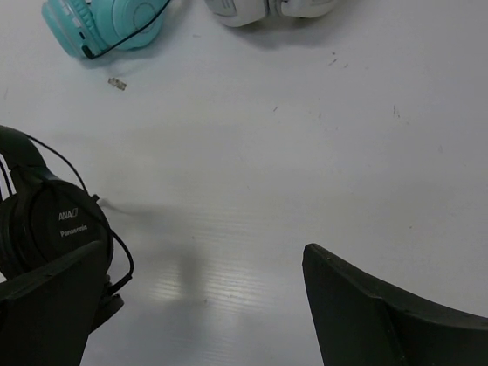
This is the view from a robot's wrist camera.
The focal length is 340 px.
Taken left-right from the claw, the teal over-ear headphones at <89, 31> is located 14.5 cm left.
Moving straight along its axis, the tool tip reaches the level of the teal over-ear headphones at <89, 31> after 33.1 cm.
